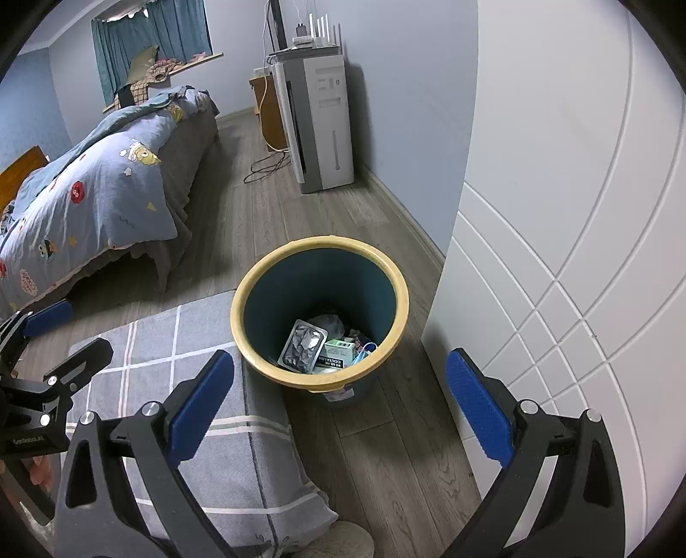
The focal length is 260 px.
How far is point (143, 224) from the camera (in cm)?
62.8
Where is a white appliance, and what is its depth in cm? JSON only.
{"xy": [319, 120], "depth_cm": 84.7}
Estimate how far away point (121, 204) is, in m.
0.56
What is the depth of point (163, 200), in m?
0.64
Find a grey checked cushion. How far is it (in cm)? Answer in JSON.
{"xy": [223, 429], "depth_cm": 28.3}
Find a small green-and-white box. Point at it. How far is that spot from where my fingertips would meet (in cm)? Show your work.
Where the fingertips would meet: at (342, 354), depth ≈ 12.9 cm
Small green-and-white box: at (337, 353), depth ≈ 47.6 cm
Ahead = object depth - fingertip depth = 47.6 - 12.9 = 34.7 cm
Right of the fingertips ≈ -0.6 cm
Down from the fingertips ≈ 9.7 cm
Distance = sqrt(ahead^2 + right^2 + down^2) = sqrt(34.7^2 + (-0.6)^2 + 9.7^2) = 36.0 cm
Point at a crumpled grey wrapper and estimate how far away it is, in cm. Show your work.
Position in the image: (302, 345)
Opposite edges: (286, 340), (319, 355)
Size in the image = sqrt((319 - 286)^2 + (355 - 340)^2) = 36 px
Physical size ≈ 6.8 cm
Depth = focal length * physical size / size in the image = 260 * 6.8 / 36 = 49.1 cm
